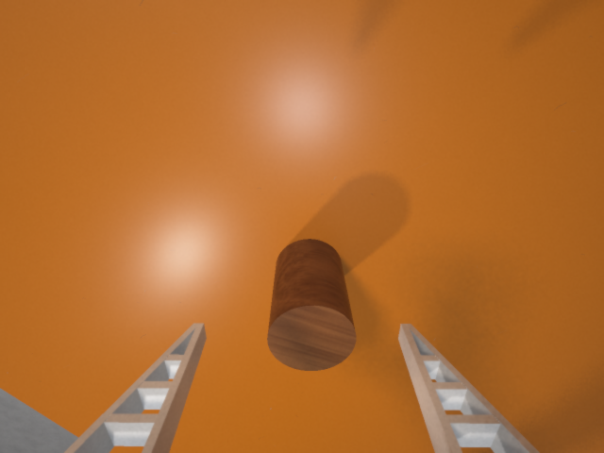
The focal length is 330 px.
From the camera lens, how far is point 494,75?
0.18 meters

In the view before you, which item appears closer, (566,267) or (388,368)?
(566,267)

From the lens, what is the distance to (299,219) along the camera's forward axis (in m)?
0.22

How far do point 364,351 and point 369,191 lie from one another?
0.14 metres

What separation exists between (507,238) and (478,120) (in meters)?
0.09

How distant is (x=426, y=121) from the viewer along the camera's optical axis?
0.634 ft

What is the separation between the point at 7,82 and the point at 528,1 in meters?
0.28

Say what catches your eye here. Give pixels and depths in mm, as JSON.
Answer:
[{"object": "cylinder", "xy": [310, 308], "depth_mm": 168}]

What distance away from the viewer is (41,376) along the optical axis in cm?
29.0

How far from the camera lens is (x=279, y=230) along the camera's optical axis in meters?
0.23

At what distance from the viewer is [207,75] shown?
18.2cm

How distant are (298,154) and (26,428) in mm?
2081

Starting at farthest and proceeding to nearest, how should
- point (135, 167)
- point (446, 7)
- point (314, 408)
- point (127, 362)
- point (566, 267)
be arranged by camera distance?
point (314, 408) > point (127, 362) > point (566, 267) > point (135, 167) > point (446, 7)

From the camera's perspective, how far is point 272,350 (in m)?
0.18

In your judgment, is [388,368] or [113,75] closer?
[113,75]

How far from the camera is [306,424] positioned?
1.061 ft

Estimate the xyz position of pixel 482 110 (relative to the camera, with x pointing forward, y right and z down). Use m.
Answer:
(0.191, 0.105, -0.067)

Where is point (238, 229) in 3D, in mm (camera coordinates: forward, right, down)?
(225, -44, 2)
